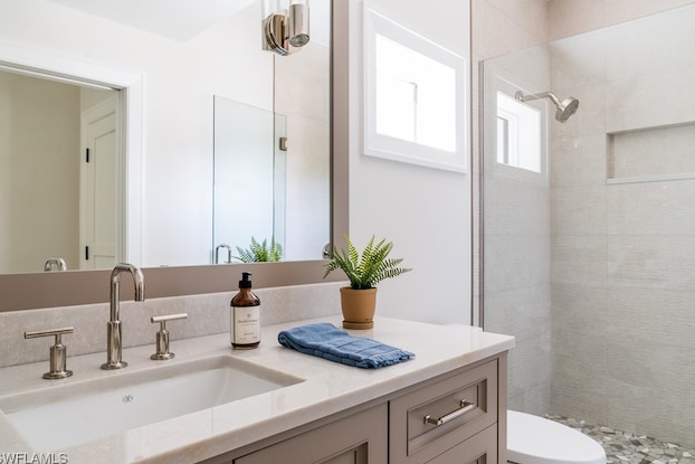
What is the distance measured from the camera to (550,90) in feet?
7.43

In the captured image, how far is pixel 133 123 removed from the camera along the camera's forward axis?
107 centimetres

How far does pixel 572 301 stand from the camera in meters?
2.29

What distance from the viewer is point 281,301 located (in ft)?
4.38

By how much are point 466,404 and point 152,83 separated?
1012 mm

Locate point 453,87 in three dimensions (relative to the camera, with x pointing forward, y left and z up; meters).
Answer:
(2.09, -0.47, 0.64)

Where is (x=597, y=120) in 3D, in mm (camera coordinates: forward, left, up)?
(2191, -1157, 518)

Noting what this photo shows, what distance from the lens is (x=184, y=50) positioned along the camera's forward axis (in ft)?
3.82

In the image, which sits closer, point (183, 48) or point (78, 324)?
point (78, 324)

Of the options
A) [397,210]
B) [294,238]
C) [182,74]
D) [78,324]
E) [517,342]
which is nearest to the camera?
[78,324]

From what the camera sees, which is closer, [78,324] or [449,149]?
[78,324]

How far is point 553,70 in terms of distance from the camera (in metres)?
2.25

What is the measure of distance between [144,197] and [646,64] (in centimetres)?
215

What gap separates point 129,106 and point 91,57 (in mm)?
119

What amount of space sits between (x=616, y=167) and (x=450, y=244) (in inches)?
33.8

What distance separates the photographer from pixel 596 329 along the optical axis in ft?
7.33

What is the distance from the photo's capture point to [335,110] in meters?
1.58

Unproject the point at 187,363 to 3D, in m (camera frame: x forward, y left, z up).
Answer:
(0.92, 0.31, -0.26)

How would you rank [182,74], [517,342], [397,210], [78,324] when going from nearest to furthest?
1. [78,324]
2. [182,74]
3. [397,210]
4. [517,342]

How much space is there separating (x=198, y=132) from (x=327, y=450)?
32.0 inches

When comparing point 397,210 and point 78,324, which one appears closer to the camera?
point 78,324

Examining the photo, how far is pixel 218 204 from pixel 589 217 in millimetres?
1789

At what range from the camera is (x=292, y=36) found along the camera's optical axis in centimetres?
137
